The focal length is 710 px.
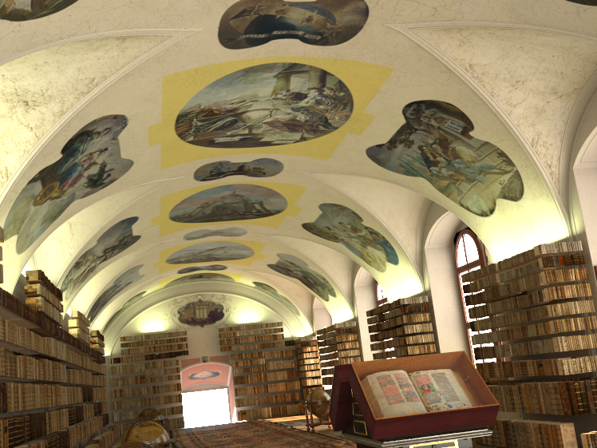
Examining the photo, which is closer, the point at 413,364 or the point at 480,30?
the point at 413,364

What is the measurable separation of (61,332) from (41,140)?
26.6ft

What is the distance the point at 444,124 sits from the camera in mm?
14572

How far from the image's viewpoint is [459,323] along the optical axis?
2115 cm

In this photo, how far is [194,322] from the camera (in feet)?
122

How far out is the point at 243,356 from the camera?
36467mm

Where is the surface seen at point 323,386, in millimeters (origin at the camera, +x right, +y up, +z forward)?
(1252, -8170, 35488)

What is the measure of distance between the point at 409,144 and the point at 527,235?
3193mm

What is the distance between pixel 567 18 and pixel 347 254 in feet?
50.6

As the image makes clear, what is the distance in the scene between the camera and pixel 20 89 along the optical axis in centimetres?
1086

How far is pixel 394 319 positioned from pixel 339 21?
12.0 m

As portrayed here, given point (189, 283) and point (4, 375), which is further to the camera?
point (189, 283)

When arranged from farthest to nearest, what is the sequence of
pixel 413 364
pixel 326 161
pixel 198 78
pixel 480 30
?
pixel 326 161, pixel 198 78, pixel 480 30, pixel 413 364

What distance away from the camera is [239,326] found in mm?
36800

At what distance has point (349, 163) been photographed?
18.0 m

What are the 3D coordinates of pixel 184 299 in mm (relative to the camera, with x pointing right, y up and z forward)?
(-6056, -3994, 37364)

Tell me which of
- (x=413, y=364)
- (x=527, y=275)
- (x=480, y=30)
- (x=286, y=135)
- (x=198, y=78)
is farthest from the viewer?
(x=286, y=135)

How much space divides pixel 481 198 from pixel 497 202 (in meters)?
0.48

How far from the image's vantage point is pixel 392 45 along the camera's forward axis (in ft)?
40.4

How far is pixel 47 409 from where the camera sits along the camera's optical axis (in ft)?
61.5

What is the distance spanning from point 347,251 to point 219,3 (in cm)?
1535

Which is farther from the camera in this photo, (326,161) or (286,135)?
(326,161)

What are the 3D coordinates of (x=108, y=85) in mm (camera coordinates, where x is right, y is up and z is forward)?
(-3090, 2263, 11430)
